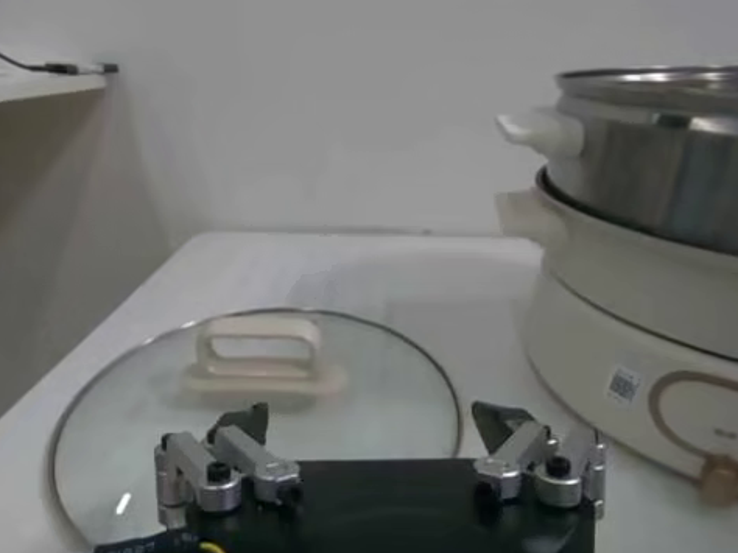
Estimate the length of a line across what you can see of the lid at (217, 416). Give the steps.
Actual size ≈ 28.7 cm
Edge pixels: (50, 459), (433, 361)
Apparent size = sqrt((433 - 50)^2 + (459 - 361)^2) = 395 px
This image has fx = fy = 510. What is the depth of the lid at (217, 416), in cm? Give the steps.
Distance from the camera = focal length * actual size / apparent size = 510 * 28.7 / 395 = 37.1 cm
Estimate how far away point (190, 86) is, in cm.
65.0
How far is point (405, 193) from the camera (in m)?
0.689
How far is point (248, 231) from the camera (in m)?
0.728
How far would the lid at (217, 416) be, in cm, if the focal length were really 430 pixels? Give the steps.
Distance from the camera = focal length * actual size / apparent size = 430 * 28.7 / 395 = 31.2 cm
